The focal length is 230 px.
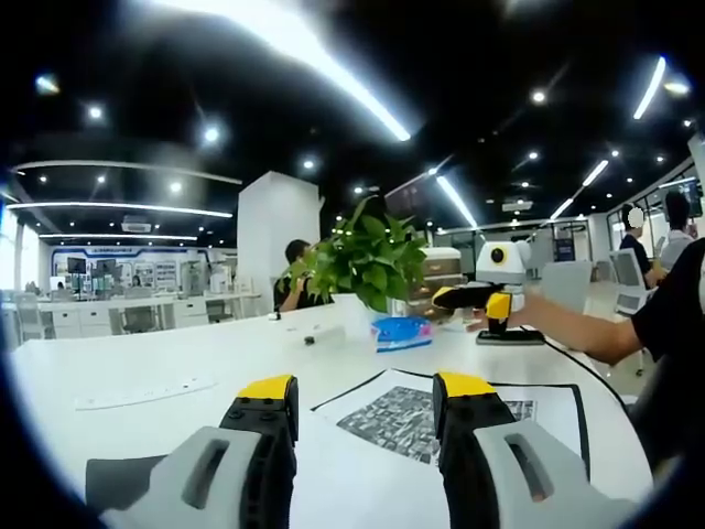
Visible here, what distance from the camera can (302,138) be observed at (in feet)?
9.274

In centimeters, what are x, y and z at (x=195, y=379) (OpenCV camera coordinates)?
(-30.2, 20.3, 30.6)

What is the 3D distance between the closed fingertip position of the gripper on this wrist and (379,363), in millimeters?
324

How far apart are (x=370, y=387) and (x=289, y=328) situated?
51.6cm

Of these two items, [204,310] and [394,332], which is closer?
[394,332]

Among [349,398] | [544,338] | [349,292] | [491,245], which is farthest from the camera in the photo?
[349,292]

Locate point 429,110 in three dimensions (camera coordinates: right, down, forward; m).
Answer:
(0.853, -1.993, 2.381)

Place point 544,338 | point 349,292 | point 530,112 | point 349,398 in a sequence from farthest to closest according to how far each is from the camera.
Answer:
point 530,112, point 349,292, point 544,338, point 349,398

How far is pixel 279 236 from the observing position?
10.448 feet

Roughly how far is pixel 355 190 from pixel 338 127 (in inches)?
69.52

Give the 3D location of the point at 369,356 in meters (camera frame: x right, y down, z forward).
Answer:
(0.016, 0.184, 0.460)

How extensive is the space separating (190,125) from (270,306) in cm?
271.0

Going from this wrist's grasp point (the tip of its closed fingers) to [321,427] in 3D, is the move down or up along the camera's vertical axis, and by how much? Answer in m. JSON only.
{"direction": "down", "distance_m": 0.128}

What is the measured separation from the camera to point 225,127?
2.210 metres

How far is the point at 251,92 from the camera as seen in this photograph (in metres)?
1.790

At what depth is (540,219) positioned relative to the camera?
14.371 feet

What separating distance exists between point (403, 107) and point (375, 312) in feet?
9.146

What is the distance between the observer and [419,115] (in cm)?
247.7

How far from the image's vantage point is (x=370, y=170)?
3.876 metres

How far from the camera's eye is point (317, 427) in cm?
21.4

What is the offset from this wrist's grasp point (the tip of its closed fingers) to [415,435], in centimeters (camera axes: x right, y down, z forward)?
(5.6, 11.7, 6.0)

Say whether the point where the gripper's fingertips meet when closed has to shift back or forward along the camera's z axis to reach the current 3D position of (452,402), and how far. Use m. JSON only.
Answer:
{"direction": "back", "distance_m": 0.049}

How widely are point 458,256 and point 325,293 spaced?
1.675 feet

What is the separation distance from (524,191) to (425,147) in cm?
290.8

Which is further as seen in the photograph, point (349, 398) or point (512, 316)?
point (512, 316)

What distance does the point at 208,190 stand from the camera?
3.517 metres

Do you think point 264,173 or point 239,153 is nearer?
point 239,153
